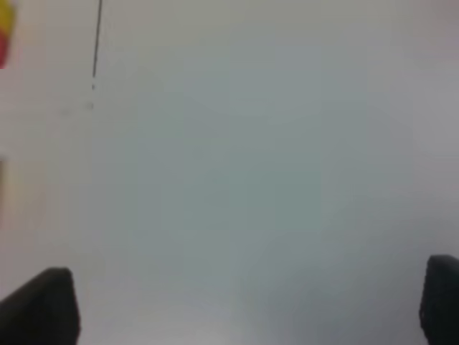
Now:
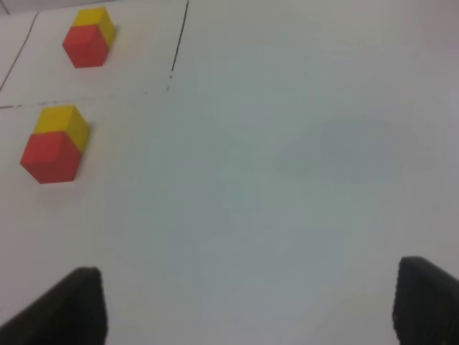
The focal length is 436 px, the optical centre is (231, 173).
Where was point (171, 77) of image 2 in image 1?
[95, 87]
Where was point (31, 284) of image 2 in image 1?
out of view
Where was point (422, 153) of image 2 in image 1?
[394, 209]
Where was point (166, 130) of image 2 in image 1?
[95, 170]
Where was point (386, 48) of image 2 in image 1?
[355, 52]
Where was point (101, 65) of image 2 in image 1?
[2, 66]
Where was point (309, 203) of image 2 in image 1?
[270, 279]
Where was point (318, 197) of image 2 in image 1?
[279, 270]
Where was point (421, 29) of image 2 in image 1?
[396, 24]
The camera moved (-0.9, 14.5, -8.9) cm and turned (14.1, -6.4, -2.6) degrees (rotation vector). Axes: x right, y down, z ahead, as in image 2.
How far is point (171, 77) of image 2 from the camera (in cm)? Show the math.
Same point in image 1: (95, 87)
Lens distortion: small
With the camera's turn undone = (95, 87) rotated by (-14.1, 6.4, 2.6) degrees = (150, 192)
Disparity in y = 192 - 77 = 115 px
Pixels from centre = 192 - 173 = 19 px
Depth = (focal length * move down - pixels from centre * move ahead) / disparity = (436 * 14.5 - 19 * (-8.9)) / 115 = (6322 - (-169.1)) / 115 = 6491.1 / 115 = 56.4 cm
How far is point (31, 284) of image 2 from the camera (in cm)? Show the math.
Same point in image 1: out of view, so can't triangulate
Depth by eye ≈ 40.6 cm
